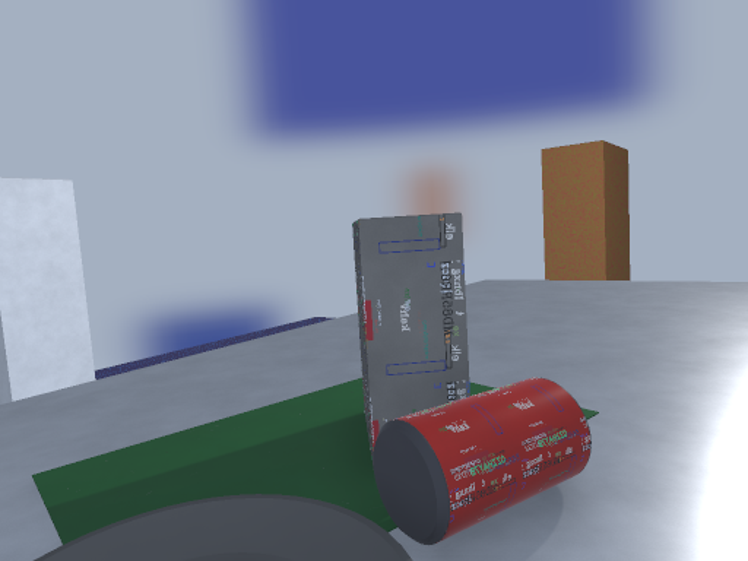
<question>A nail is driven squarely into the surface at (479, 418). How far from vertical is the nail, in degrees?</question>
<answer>around 27 degrees</answer>
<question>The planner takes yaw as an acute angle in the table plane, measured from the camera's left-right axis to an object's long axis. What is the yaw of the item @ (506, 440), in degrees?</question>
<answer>around 33 degrees</answer>
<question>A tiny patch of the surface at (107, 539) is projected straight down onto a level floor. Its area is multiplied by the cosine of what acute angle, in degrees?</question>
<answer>around 37 degrees</answer>
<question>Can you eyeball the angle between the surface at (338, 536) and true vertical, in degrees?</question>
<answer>around 56 degrees</answer>
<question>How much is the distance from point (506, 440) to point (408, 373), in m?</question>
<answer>around 0.09m</answer>
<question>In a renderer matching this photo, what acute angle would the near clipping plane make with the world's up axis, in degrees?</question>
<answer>around 5 degrees</answer>
